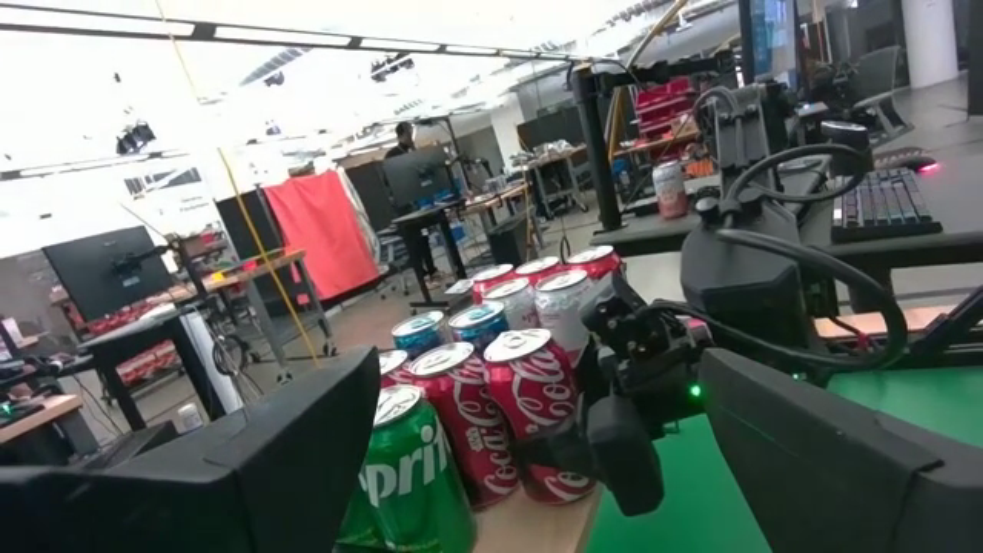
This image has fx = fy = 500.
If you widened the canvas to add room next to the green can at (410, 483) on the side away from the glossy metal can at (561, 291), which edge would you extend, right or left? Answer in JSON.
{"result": "left"}
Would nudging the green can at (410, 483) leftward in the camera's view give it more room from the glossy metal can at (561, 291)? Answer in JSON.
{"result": "yes"}
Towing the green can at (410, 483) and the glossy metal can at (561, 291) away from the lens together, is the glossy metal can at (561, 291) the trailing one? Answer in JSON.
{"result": "no"}
